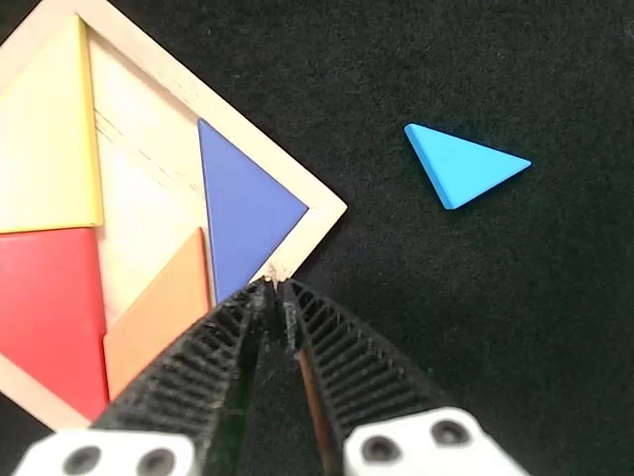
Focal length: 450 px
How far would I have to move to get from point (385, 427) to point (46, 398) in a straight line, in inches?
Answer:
roughly 4.9 inches
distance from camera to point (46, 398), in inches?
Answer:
roughly 5.7 inches
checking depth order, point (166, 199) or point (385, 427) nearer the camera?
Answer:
point (385, 427)
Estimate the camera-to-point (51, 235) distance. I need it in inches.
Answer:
roughly 5.7 inches
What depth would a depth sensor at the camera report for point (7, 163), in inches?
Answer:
roughly 5.6 inches
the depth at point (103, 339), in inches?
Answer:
roughly 5.8 inches
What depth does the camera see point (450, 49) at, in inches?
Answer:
roughly 6.4 inches
